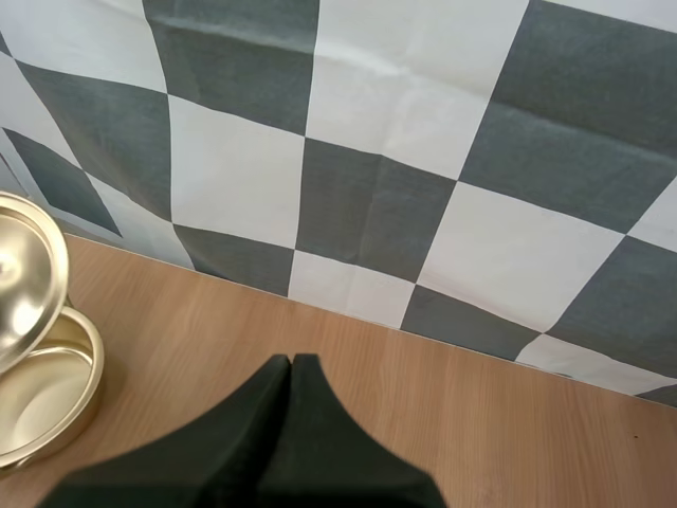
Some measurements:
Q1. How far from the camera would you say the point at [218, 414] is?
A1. 7.6 centimeters

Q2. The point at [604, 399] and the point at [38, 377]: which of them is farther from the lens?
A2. The point at [604, 399]

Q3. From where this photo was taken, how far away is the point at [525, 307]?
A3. 46.6 centimeters

